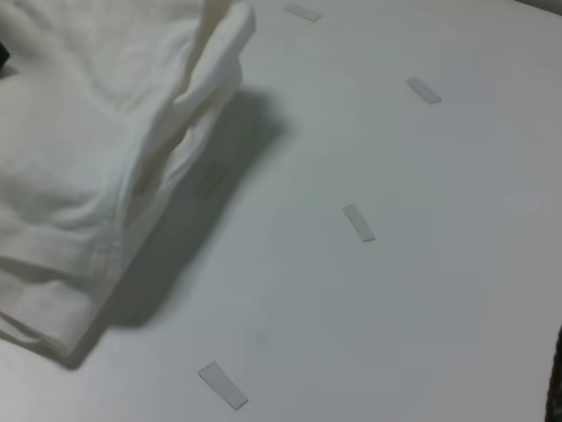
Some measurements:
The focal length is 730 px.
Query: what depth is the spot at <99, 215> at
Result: ~37.5 cm
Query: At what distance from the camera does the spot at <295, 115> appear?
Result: ~52.2 cm
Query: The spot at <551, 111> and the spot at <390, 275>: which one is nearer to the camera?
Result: the spot at <390, 275>
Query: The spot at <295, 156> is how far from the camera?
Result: ~49.3 cm
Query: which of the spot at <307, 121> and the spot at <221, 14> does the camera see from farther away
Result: the spot at <307, 121>
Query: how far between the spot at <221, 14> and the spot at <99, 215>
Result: ~15.1 cm
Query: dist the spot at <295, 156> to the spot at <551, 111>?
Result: ~20.1 cm
